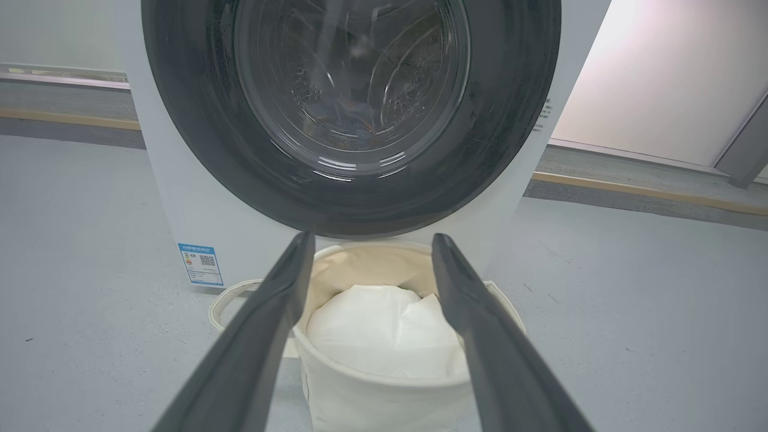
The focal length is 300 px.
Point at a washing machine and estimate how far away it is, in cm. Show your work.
Location: (348, 117)
Edge pixels: (146, 143), (546, 143)
Size in the image = 546 − 146 = 400 px
True size ≈ 59.5 cm
Depth = focal length × true size ÷ size in the image = 300 × 59.5 ÷ 400 = 44.6 cm
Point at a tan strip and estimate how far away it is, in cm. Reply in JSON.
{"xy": [54, 117], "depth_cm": 109.7}
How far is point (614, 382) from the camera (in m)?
0.603
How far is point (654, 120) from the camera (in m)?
1.440
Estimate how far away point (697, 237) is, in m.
1.196
